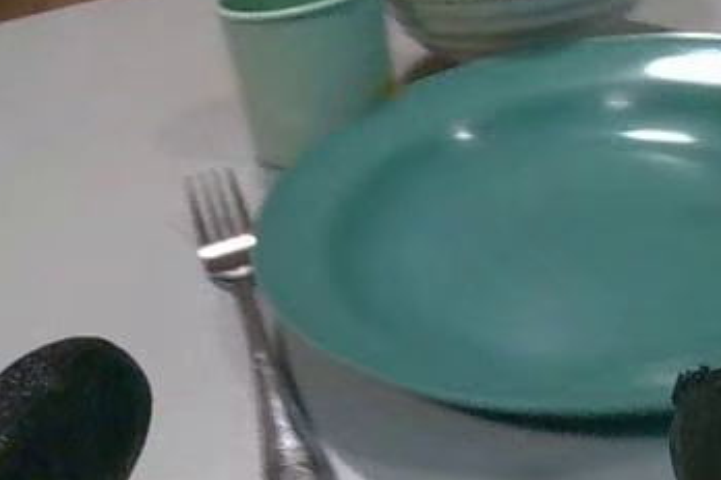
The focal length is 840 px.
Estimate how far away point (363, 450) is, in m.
0.24
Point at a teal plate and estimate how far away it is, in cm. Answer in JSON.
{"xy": [558, 228], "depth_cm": 30.0}
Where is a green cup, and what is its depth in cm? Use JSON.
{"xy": [303, 25], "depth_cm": 34.2}
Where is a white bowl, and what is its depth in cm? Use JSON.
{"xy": [475, 5], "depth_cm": 36.5}
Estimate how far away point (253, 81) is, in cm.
36.4
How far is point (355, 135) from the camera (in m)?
0.35
